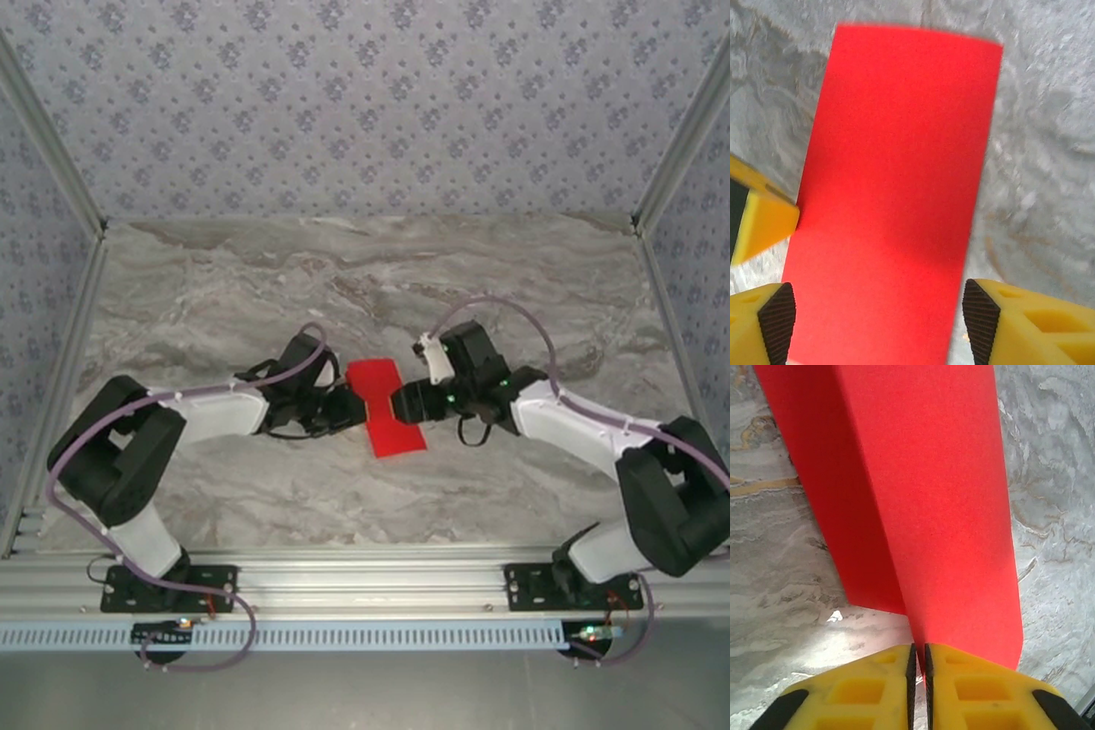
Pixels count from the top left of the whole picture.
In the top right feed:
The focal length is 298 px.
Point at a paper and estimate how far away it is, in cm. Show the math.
Position in the image: (898, 167)
Edge pixels: (800, 185), (972, 216)
Size in the image = sqrt((972 - 800)^2 + (216 - 185)^2) = 175 px
Actual size ≈ 9.6 cm
Depth = focal length * actual size / size in the image = 298 * 9.6 / 175 = 16.3 cm
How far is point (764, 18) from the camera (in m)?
0.24
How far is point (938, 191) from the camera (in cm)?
15.7
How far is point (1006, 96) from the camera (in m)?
0.16
